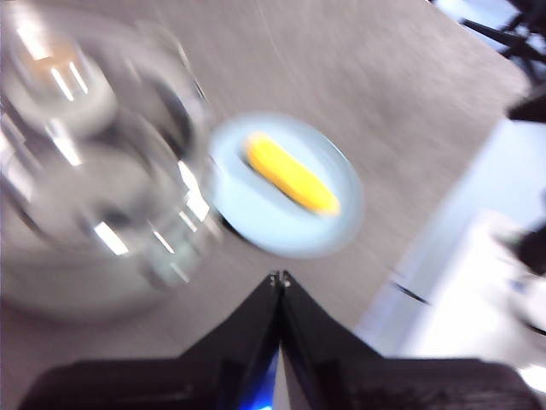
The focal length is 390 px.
[request] For a 3.2 cm opening, is the corn at [290, 175] narrow enough?
[reply] no
[request] How long is the corn at [290, 175], as best you can tell in cm? Round it.
[reply] 15
[request] For this image, determine the depth of the lid at [94, 162]. (in cm) Round it.
[reply] 44
